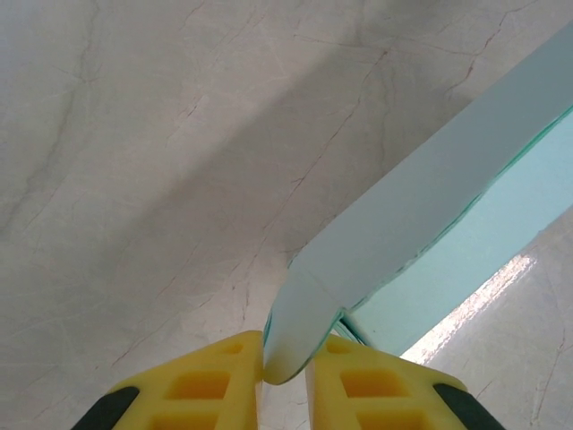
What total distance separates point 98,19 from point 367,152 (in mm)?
191

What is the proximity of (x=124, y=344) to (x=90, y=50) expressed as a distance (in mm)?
183

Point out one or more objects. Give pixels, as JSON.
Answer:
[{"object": "paper box", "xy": [421, 206]}]

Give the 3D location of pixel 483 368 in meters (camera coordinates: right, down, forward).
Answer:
(0.116, 0.088, 0.200)

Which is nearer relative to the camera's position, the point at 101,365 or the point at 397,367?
the point at 397,367

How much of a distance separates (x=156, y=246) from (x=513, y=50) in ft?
0.829

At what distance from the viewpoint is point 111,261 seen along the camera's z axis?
0.682 feet

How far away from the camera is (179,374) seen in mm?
69

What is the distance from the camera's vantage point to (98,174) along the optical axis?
21.3 cm

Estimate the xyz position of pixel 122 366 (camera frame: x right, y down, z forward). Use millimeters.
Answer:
(-92, 87, 202)

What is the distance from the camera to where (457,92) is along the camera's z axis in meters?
0.216

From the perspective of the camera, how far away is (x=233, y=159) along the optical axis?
21.3 centimetres

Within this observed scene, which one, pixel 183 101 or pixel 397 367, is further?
pixel 183 101

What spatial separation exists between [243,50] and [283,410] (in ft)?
0.712

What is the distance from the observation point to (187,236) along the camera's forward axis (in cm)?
20.9

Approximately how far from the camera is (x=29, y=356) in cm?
20.3

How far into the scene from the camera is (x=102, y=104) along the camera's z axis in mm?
217
